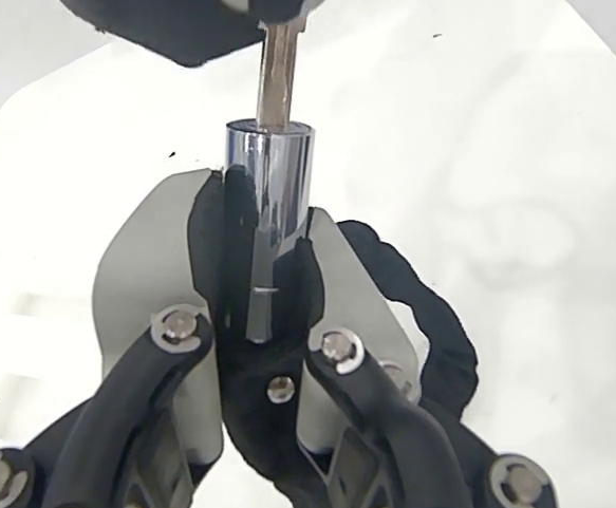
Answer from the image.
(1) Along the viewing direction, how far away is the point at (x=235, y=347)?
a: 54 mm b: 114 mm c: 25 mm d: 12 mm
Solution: b: 114 mm
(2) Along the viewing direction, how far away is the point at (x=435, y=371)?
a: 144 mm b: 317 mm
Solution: b: 317 mm
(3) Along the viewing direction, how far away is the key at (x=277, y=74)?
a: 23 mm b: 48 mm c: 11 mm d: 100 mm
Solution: d: 100 mm
